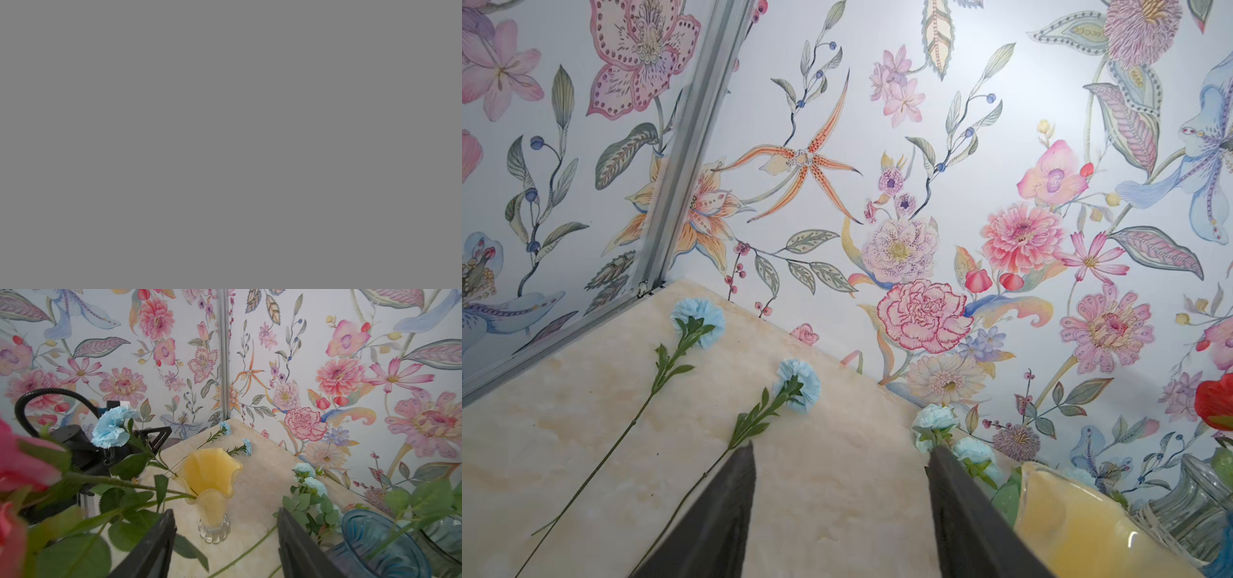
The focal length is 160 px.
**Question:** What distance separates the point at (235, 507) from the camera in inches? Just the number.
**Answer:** 21.1

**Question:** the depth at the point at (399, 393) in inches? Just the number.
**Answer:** 15.8

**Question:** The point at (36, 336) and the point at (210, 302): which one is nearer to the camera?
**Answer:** point at (36, 336)

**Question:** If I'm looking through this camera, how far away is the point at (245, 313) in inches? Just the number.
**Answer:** 25.0

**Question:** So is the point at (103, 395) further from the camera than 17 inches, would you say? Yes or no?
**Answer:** Yes

